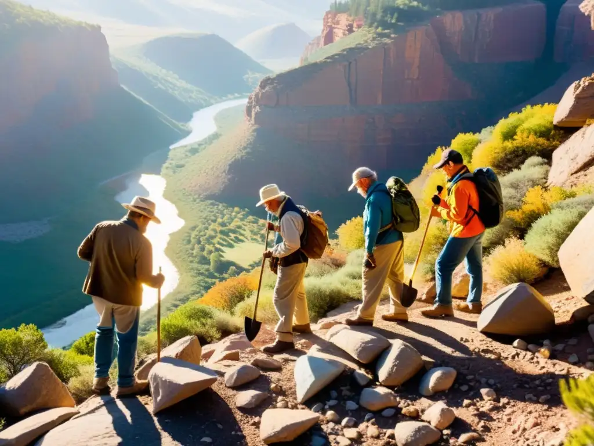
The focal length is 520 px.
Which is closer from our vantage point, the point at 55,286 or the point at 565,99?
the point at 565,99

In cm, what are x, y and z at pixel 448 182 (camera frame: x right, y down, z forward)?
(191, -52, 649)

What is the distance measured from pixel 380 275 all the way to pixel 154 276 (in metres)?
2.75

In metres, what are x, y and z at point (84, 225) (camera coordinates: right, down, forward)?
(-20.50, 0.20, 49.81)

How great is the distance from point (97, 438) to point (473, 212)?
4716mm

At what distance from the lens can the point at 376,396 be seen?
4.92m

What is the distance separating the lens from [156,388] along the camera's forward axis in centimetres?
499

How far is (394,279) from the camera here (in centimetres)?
672

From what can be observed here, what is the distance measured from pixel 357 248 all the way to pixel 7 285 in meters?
30.8

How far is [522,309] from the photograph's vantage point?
18.7 ft

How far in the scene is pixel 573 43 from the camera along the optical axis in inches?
2446

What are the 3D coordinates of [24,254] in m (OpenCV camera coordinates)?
(-22.43, 2.55, 42.34)

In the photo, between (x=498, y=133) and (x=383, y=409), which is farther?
(x=498, y=133)

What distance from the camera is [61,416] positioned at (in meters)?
4.99

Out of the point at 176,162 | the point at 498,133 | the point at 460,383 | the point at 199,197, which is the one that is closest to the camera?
the point at 460,383

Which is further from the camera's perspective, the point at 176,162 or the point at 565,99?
the point at 176,162

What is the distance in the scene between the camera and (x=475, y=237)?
642cm

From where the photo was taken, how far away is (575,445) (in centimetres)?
282

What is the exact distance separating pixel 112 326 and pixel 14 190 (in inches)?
2178

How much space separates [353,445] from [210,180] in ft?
185

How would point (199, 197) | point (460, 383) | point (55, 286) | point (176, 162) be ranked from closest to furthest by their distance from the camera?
point (460, 383) → point (55, 286) → point (199, 197) → point (176, 162)

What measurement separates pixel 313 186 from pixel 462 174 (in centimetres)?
5092

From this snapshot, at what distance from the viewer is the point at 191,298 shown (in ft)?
106
